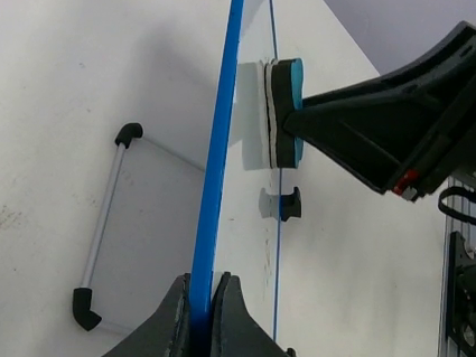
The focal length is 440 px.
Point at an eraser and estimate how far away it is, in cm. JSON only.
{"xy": [281, 114], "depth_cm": 29.3}
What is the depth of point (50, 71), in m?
0.305
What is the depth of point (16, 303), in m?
0.238
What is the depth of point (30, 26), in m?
0.307
